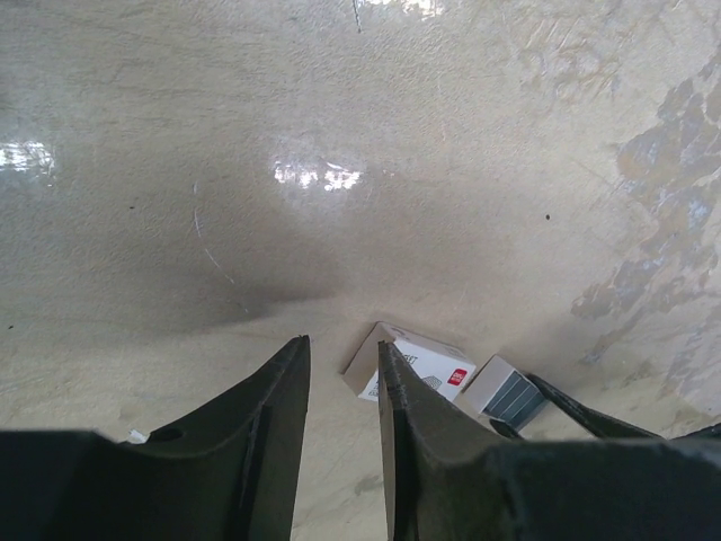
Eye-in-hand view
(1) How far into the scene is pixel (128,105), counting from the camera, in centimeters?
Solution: 11.0 centimeters from the camera.
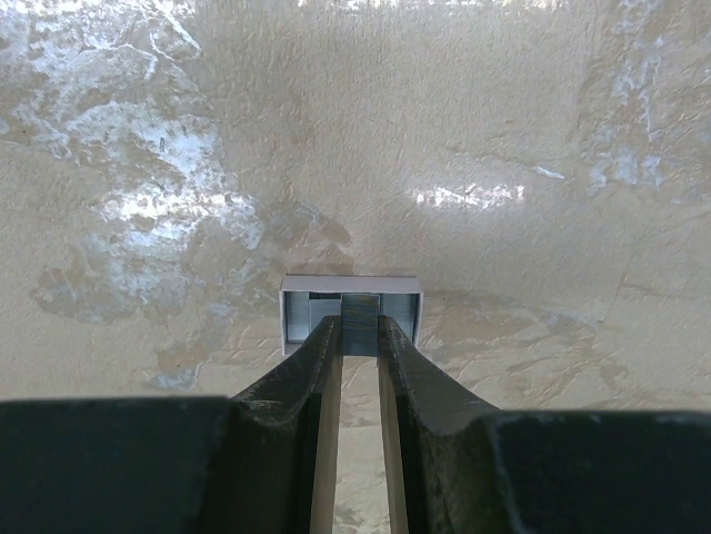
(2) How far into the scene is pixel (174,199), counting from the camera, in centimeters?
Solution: 15.7 centimeters from the camera.
